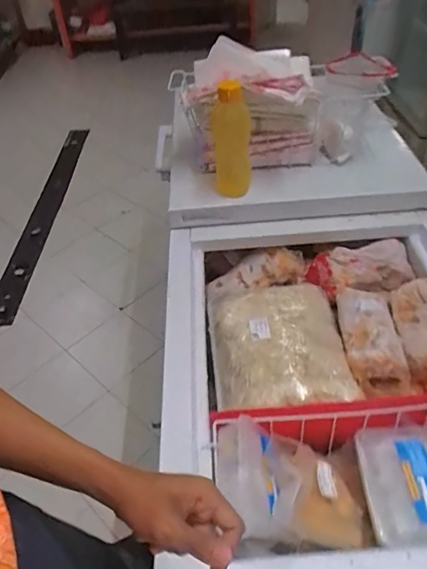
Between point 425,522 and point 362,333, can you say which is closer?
point 425,522

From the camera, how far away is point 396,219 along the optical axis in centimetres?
112.8

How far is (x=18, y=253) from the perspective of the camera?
2.41 metres

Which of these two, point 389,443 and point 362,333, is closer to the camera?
point 389,443

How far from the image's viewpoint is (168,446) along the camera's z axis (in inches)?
29.70

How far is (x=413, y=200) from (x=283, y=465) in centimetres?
75.7

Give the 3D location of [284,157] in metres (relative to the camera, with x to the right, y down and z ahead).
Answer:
(0.185, -0.331, 1.172)

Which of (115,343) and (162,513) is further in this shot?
(115,343)

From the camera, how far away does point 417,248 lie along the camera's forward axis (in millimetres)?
1083

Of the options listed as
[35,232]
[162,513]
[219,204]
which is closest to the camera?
[162,513]

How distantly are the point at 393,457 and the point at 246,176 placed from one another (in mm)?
706

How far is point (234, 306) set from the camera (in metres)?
1.09

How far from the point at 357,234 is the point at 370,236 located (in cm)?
4.0

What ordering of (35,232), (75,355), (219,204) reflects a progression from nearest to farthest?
(219,204)
(75,355)
(35,232)

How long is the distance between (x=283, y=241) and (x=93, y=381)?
105.8cm

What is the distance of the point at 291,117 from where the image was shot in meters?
1.06

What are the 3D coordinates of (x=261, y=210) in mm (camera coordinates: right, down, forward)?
(122, -188, 1139)

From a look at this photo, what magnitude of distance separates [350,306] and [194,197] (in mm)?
484

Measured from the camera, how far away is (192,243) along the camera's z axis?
110.1 cm

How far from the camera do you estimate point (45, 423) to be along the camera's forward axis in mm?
465

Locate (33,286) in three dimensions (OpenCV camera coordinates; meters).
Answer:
(-0.902, 0.008, 2.247)

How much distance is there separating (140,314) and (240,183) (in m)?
1.06

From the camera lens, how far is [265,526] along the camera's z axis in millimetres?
689
